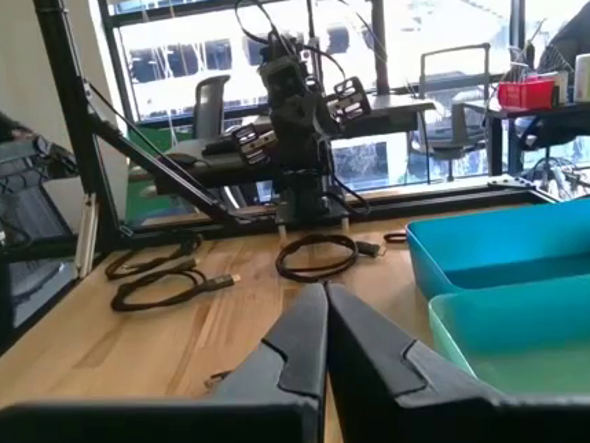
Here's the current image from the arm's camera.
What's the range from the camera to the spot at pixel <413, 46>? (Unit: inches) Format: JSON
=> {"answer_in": 132.1}
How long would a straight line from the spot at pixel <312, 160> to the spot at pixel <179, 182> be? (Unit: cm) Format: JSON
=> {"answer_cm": 23.0}
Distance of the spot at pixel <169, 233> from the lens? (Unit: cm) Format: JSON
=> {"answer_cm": 80.0}
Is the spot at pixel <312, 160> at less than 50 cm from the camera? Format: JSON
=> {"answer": false}
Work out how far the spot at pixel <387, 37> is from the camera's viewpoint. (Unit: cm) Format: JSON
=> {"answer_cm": 150.1}
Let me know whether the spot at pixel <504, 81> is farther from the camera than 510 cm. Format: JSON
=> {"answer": false}
